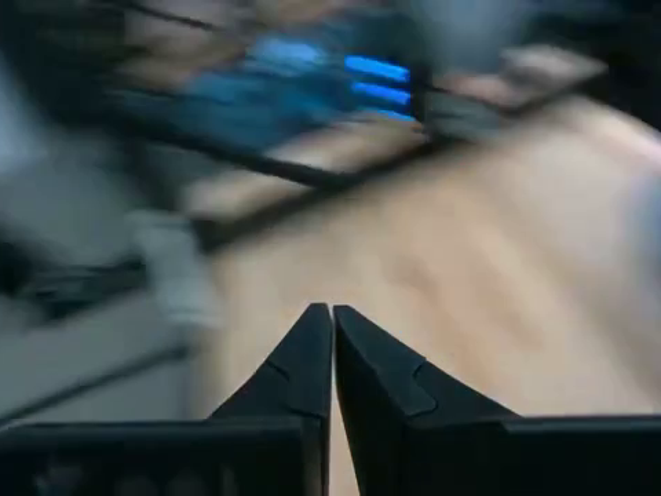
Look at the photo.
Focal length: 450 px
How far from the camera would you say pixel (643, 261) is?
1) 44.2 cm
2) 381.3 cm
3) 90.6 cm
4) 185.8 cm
1
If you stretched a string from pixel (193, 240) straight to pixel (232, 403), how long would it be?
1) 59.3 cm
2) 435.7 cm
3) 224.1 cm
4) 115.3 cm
1
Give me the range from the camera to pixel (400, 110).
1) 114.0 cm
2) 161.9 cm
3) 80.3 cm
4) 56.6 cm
4
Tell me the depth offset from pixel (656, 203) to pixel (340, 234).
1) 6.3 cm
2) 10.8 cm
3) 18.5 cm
2
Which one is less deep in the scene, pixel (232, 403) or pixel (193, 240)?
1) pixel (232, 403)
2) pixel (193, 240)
1
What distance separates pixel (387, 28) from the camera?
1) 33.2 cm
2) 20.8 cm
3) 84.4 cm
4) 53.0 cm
4
